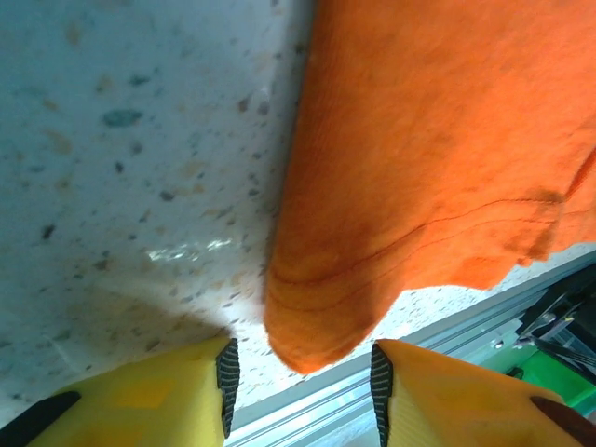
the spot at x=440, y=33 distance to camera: 6 centimeters.
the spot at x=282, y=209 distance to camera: 7 centimeters.
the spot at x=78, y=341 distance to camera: 7 centimeters.
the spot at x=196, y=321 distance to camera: 8 centimeters.
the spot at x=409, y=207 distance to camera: 8 centimeters.
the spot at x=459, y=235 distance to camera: 11 centimeters.
